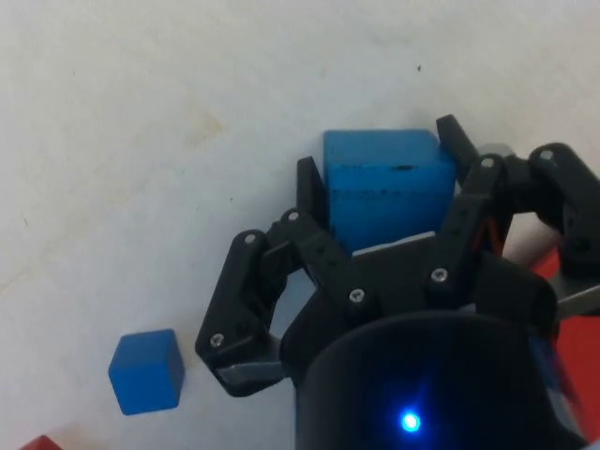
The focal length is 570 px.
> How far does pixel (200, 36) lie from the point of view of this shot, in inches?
It's 9.7 inches away.
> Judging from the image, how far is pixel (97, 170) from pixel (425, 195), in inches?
Around 5.9 inches, point to point.
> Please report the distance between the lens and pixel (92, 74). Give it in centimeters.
Depth: 24.9 centimeters.
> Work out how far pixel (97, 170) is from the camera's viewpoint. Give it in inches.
Pixel (97, 170) sits about 10.5 inches away.
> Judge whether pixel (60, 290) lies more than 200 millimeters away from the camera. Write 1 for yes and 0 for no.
1
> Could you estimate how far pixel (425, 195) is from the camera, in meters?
Close to 0.218 meters.
